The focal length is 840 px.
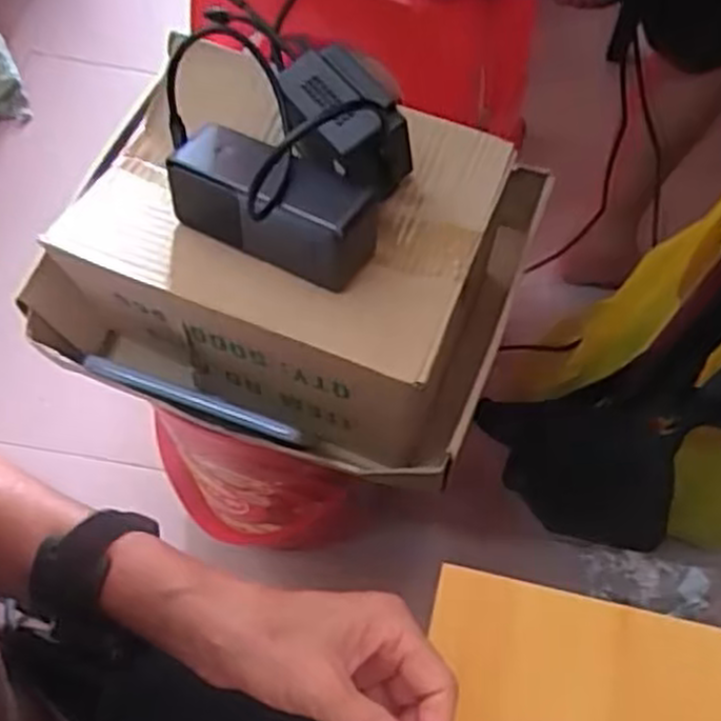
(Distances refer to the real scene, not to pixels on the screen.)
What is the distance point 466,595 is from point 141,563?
0.182 meters

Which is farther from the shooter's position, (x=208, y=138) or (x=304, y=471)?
(x=304, y=471)

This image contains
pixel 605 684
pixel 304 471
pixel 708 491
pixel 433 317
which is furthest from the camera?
pixel 708 491

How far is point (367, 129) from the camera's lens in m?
0.514

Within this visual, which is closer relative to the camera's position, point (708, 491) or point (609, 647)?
point (609, 647)

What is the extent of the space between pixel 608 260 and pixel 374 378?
619 mm

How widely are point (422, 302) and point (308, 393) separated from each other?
10.6 centimetres

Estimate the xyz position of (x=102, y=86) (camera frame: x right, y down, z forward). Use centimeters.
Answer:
(-35.6, -37.7, 122.6)

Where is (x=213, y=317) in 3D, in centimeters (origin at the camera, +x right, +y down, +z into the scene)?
(-9.1, -2.6, 53.4)

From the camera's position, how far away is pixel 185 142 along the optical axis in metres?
0.532

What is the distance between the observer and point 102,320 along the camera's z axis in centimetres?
64.5

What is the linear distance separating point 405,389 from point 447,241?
4.13 inches

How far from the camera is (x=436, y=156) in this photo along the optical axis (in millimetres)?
582

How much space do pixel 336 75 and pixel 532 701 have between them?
0.378 metres

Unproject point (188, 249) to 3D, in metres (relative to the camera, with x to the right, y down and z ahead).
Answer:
(-0.110, -0.070, 0.560)

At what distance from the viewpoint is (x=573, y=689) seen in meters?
0.426

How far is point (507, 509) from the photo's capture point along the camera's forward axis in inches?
35.81

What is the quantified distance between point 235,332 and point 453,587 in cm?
21.1

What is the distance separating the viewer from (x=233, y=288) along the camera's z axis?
541 mm

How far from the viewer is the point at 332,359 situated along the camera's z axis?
51.6cm

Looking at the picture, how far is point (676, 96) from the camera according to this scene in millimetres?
858

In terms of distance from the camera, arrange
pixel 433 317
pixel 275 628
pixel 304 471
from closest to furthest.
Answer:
pixel 275 628 → pixel 433 317 → pixel 304 471

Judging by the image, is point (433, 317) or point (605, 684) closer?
point (605, 684)
